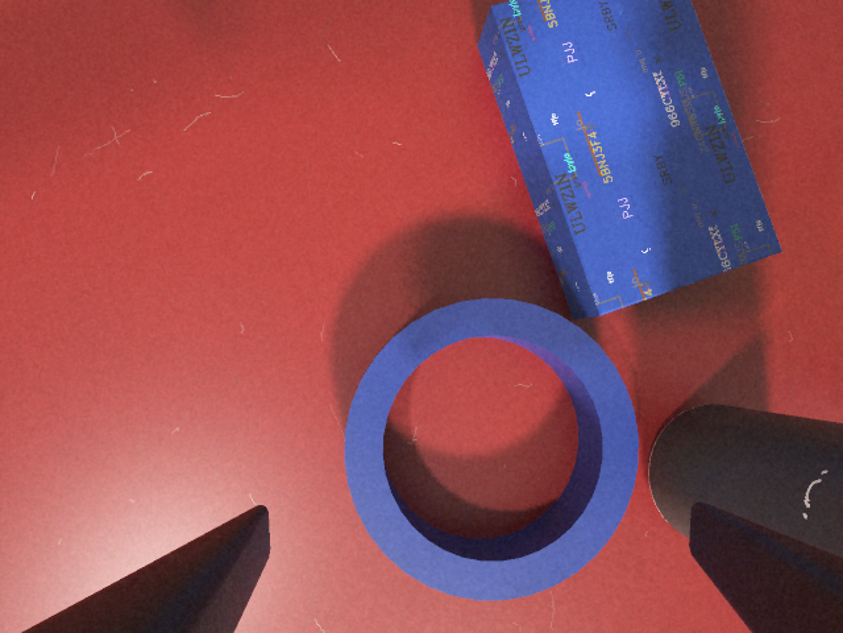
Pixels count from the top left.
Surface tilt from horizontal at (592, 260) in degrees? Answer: 1°
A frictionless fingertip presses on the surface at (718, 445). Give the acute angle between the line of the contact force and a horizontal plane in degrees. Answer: 0°
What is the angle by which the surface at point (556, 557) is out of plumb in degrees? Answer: 90°
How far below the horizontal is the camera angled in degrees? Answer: 84°
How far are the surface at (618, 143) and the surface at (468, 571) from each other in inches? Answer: 6 inches
